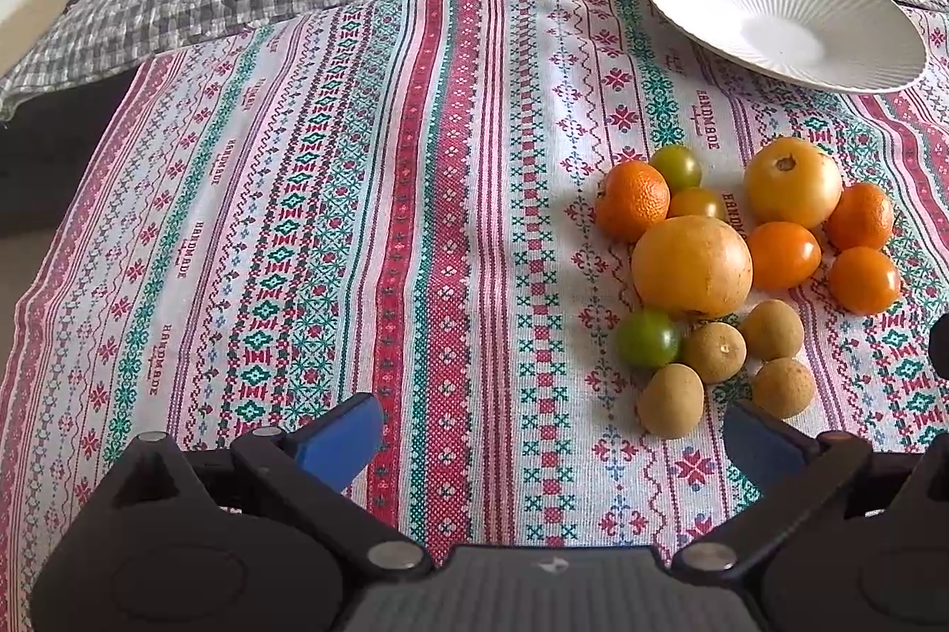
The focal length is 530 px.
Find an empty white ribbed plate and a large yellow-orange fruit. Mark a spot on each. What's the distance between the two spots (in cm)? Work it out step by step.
Empty white ribbed plate: pixel (784, 14), depth ≈ 35.6 cm
Large yellow-orange fruit: pixel (691, 266), depth ≈ 20.3 cm
Difference in the image plane ≈ 24.1 cm
Depth difference = 35.6 − 20.3 = 15.3 cm
Total distance = √(difference in the image plane² + depth difference²) = √(24.1² + 15.3²) = 28.5 cm
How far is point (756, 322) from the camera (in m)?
0.213
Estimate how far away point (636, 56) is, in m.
0.333
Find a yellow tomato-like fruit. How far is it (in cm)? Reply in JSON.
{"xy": [793, 182], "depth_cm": 23.3}
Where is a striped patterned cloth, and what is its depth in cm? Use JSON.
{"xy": [427, 218], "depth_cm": 26.4}
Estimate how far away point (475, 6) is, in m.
0.360
